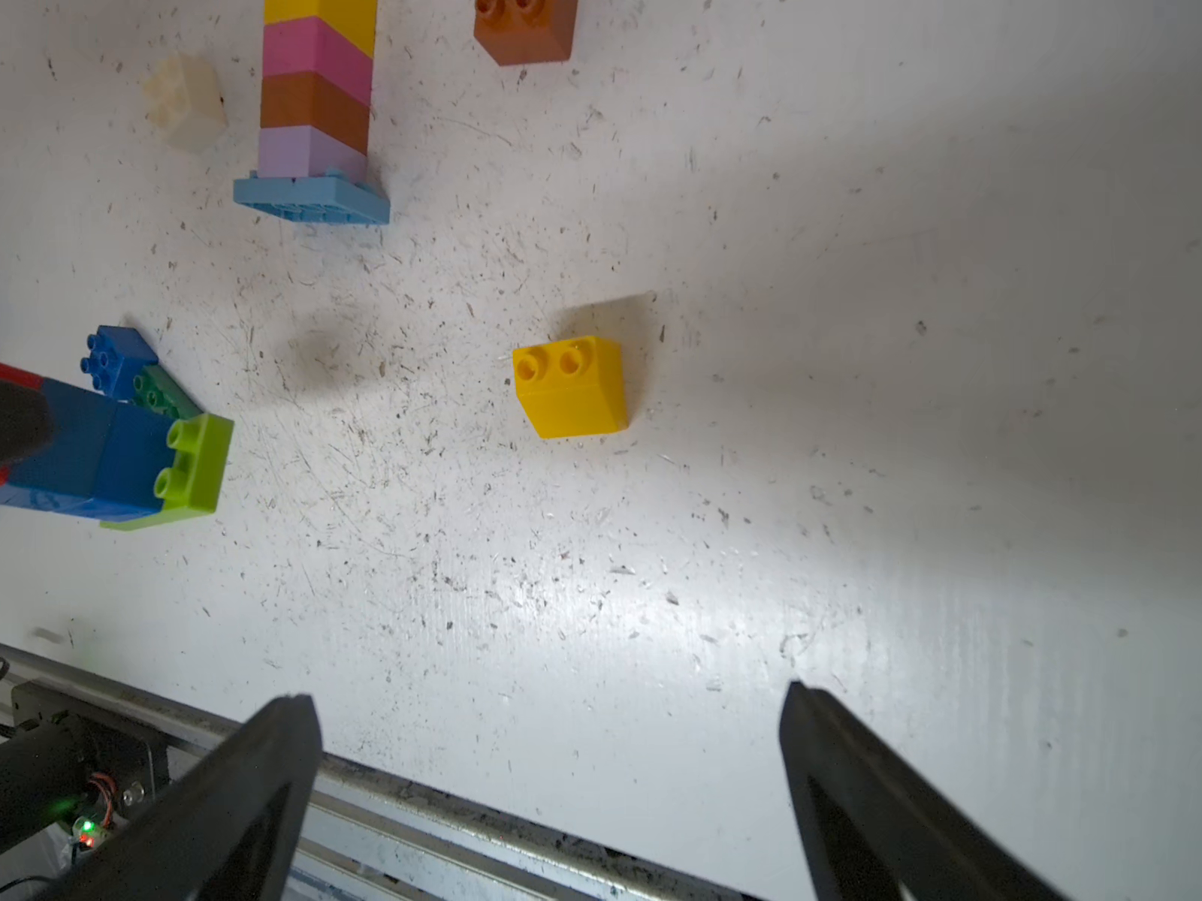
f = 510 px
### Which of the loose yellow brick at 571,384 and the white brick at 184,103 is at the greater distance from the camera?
The white brick.

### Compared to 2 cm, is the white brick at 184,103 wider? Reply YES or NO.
YES.

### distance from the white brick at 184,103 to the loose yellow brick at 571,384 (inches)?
About 10.4 in.

